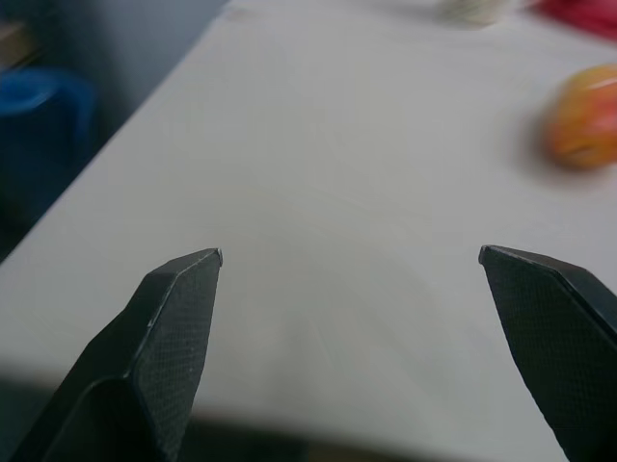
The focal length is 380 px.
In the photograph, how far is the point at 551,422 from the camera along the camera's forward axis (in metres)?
0.07

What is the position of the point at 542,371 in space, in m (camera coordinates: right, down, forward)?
(0.046, 0.028, 0.075)

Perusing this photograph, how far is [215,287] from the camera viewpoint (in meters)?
0.10

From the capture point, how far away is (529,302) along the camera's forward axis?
81mm

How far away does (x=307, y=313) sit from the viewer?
17.4 centimetres

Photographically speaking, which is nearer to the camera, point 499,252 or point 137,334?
point 137,334

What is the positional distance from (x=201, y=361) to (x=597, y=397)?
0.07 m

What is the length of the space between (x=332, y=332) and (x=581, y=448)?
11.0 cm

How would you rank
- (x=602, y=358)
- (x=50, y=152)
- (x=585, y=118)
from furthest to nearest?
1. (x=50, y=152)
2. (x=585, y=118)
3. (x=602, y=358)

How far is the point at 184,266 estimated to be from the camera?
80mm

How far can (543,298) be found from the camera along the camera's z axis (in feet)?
0.25

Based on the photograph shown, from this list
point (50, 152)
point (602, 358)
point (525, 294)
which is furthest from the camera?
point (50, 152)

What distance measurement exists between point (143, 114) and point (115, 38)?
2.469 ft

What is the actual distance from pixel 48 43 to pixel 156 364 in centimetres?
102.4

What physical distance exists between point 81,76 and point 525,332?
104.2 cm

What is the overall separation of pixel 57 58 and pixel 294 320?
0.96m

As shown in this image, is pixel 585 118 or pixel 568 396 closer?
pixel 568 396

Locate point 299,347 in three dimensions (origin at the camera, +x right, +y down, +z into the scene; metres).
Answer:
(-0.004, 0.050, 0.164)

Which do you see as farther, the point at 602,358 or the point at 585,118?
the point at 585,118

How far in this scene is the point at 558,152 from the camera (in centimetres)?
25.8

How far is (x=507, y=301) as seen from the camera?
90 mm

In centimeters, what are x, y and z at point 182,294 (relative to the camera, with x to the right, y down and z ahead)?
(-2.5, 1.2, 7.5)

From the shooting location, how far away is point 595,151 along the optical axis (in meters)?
0.24
